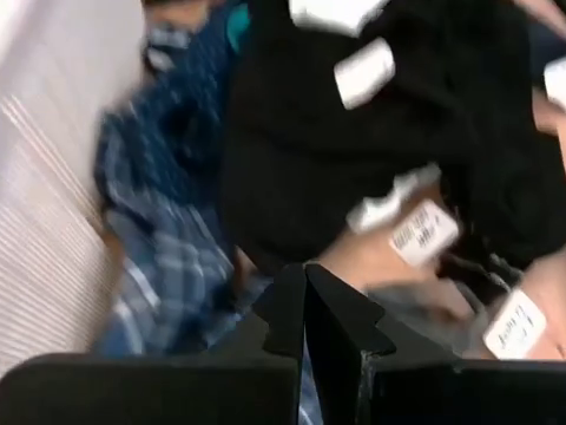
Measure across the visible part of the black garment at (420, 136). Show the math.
True size: about 29.8 cm
Opposite edges: (226, 136), (553, 136)
Size in pixels = 553 - 226 = 327 px
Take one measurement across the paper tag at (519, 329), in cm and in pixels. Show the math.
True size: about 3.3 cm
Opposite edges: (497, 316), (537, 341)
Size in pixels = sqrt((537 - 497)^2 + (341 - 316)^2) = 47 px
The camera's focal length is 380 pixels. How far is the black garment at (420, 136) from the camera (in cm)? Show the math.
Distance from the camera = focal length * true size / size in pixels = 380 * 29.8 / 327 = 34.6 cm
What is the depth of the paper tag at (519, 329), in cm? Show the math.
Distance from the camera = focal length * true size / size in pixels = 380 * 3.3 / 47 = 26.7 cm
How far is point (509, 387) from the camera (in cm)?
3.4
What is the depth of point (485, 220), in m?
0.296
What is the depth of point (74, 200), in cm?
29.1
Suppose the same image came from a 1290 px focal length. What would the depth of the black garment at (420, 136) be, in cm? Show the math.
Distance from the camera = focal length * true size / size in pixels = 1290 * 29.8 / 327 = 117.6 cm
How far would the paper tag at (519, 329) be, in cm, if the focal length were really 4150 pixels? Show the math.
Distance from the camera = focal length * true size / size in pixels = 4150 * 3.3 / 47 = 291.4 cm
